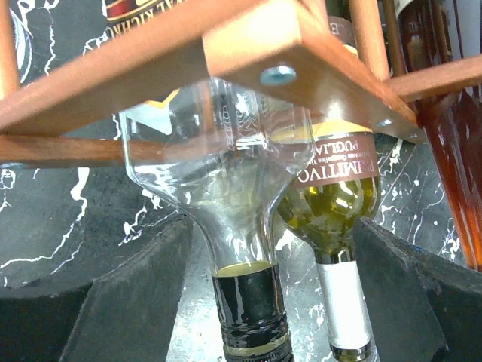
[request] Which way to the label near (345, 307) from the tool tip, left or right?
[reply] Pretty sure it's right.
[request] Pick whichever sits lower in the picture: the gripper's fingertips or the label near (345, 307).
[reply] The label near (345, 307) is lower in the picture.
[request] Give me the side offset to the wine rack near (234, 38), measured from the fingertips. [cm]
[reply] Approximately 0.5 cm left.
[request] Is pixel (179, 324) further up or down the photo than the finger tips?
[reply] In the photo, pixel (179, 324) appears further down.
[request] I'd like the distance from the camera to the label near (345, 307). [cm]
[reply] It's about 21.4 cm away.
